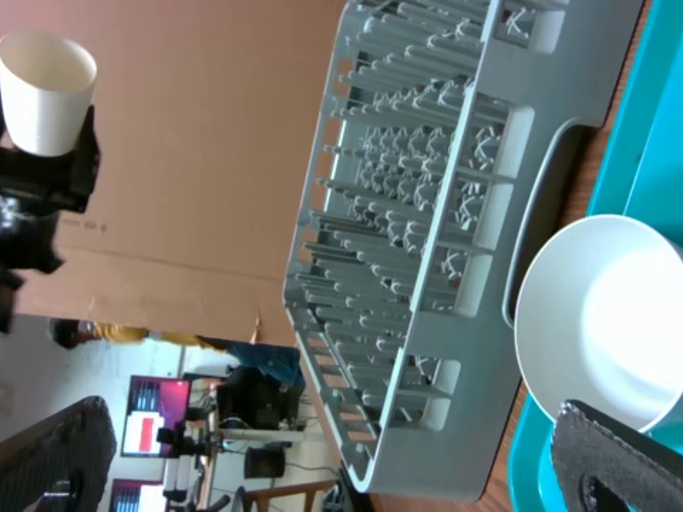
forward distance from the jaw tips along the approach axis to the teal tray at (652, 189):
196 mm
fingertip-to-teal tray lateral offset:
Right: 192 mm
